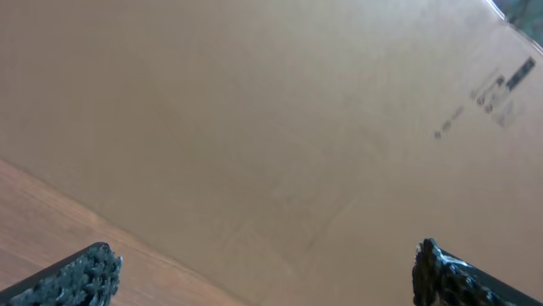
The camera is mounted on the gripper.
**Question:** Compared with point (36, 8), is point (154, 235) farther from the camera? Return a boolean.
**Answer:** True

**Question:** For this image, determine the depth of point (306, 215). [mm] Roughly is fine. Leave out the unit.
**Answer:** 646

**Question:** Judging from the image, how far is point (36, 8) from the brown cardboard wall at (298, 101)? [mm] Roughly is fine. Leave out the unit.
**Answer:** 460

